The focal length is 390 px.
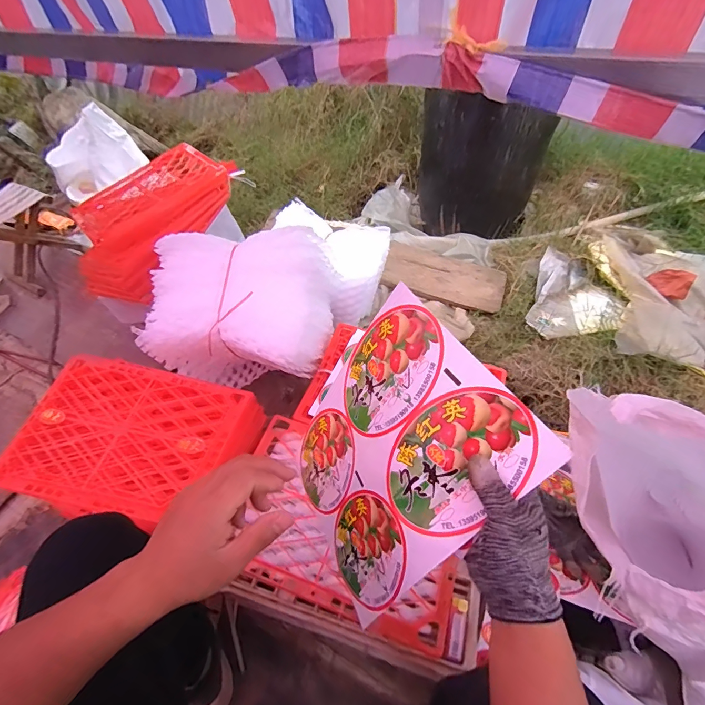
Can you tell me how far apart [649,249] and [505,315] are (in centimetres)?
63.1

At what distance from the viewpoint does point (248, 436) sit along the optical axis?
841 mm

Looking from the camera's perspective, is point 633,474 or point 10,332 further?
point 10,332

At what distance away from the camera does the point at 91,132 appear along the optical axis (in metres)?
1.65

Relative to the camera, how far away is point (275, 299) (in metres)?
0.85

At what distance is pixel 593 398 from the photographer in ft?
2.04

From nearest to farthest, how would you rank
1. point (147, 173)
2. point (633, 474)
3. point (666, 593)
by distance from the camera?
point (666, 593)
point (633, 474)
point (147, 173)

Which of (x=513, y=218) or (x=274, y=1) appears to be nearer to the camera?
(x=274, y=1)

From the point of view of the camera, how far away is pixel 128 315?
44.42 inches

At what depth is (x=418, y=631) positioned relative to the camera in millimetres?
596

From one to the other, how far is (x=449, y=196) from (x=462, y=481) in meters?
1.41

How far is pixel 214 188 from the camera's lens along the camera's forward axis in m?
1.08

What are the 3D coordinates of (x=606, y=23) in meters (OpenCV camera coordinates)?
(0.397, -0.515, 0.618)

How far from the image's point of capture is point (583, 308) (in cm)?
125.6

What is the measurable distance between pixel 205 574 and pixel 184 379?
0.60 metres

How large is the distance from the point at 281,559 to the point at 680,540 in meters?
0.68

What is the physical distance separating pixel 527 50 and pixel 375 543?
0.78m

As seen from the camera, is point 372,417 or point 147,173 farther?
point 147,173

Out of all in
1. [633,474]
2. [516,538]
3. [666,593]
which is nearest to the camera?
[516,538]

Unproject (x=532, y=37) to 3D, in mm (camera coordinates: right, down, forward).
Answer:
(298, -522, 654)

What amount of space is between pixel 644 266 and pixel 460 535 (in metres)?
1.47

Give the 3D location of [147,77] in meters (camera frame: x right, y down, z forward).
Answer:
(-0.532, -0.713, 1.022)

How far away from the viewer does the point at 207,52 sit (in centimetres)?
91.1
